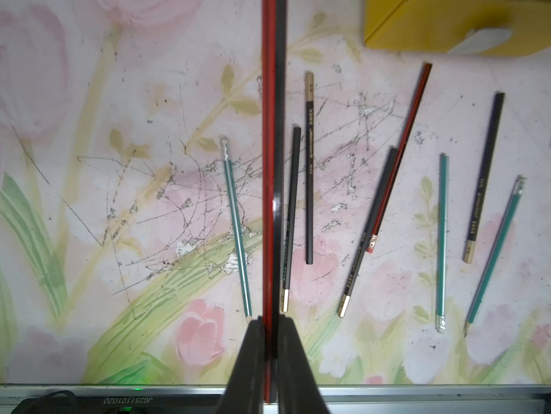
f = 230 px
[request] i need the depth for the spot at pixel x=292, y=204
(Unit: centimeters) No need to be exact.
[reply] about 23 cm
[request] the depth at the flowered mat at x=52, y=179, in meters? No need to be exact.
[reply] about 0.20 m
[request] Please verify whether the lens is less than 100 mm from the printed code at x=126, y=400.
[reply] no
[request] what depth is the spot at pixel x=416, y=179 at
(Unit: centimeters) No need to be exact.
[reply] about 26 cm
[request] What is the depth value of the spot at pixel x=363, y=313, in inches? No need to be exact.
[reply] about 10 in
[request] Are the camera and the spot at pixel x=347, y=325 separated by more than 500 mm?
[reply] no
